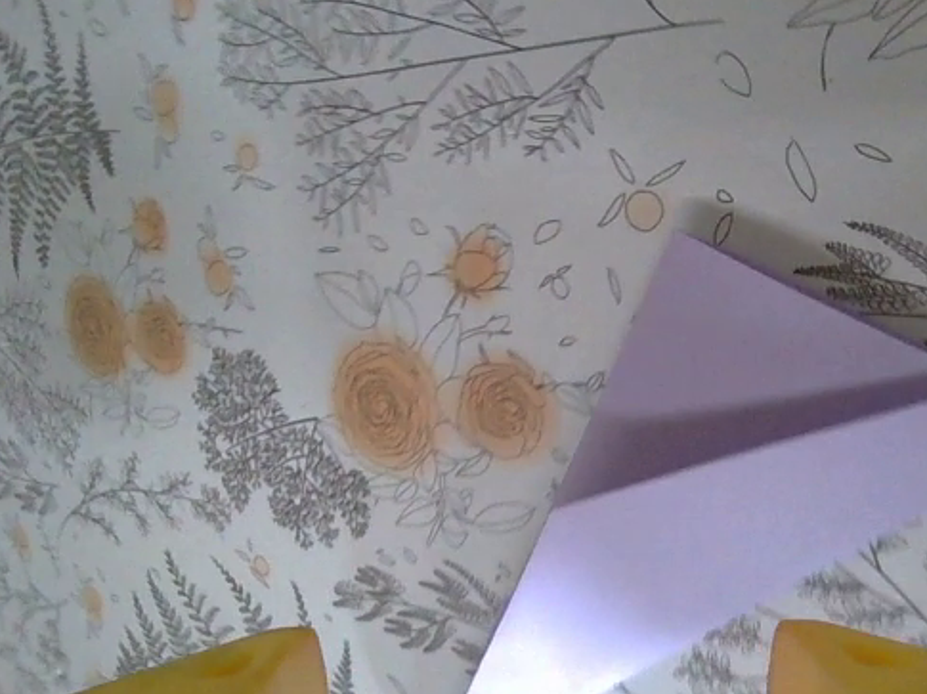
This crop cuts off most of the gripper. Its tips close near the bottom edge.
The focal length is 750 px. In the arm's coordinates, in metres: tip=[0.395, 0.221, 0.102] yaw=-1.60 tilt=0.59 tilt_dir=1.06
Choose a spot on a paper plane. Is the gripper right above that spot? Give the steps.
Paper plane: at (769, 433)
Going straight down, the gripper lands at: (735, 481)
Offset right in the image: about 0.006 m
Offset up in the image: about 0.010 m
Image right, in the arm's axes = (cos(yaw), sin(yaw)) = (cos(-1.60), sin(-1.60)) = (-0.029, -1.000)
Image up, in the arm's axes = (-sin(yaw), cos(yaw)) = (1.000, -0.029)
Move = offset right * image right + offset up * image up = 0.006 * (-0.029, -1.000) + 0.010 * (1.000, -0.029) = (0.010, -0.006) m
New position = tip + move = (0.395, 0.221) + (0.010, -0.006) = (0.405, 0.215) m
Distance to move = sqrt(0.010^2 + (-0.006)^2) = 0.012 m
Lined up (within 0.02 m)? 0.012 < 0.02, so yes
